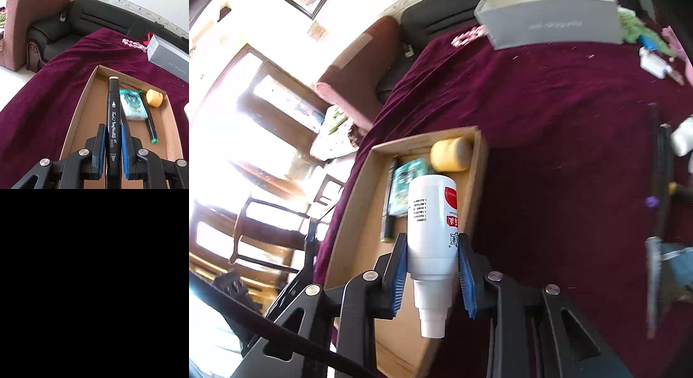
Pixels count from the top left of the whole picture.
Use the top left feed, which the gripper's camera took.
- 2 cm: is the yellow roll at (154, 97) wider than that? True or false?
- True
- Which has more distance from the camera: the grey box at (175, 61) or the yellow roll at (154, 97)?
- The grey box
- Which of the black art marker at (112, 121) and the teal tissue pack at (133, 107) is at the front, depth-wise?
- The black art marker
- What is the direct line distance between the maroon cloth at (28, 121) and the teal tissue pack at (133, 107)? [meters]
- 0.20 m
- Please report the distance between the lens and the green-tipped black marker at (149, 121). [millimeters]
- 255 mm
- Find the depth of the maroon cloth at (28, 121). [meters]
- 0.16 m
